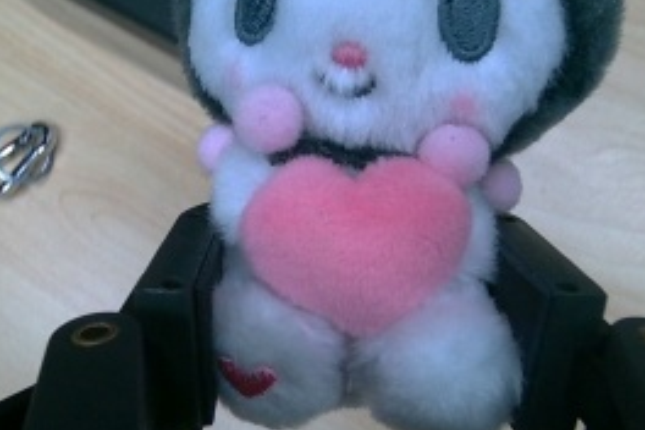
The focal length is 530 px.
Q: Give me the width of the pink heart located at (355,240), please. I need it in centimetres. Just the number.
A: 2.8
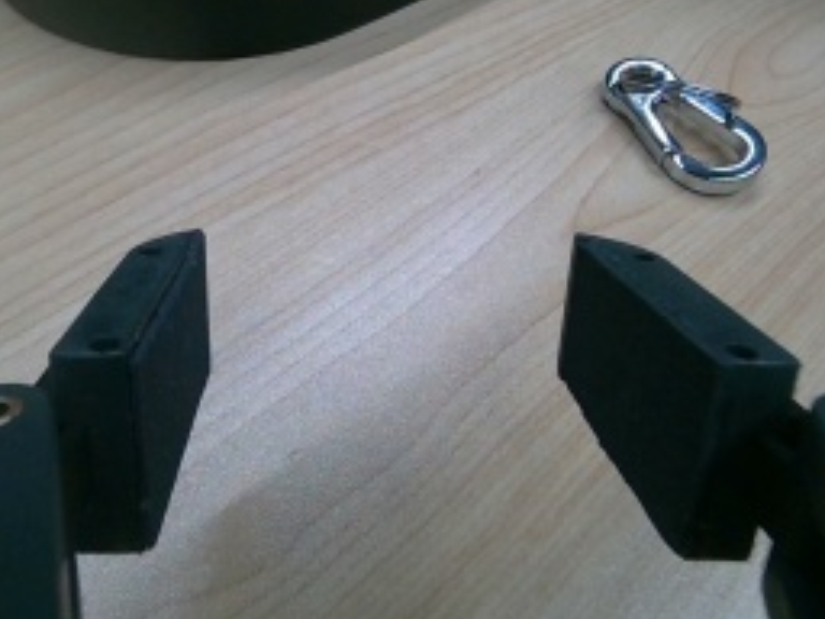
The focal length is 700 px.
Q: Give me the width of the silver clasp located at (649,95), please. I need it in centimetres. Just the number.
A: 2.3
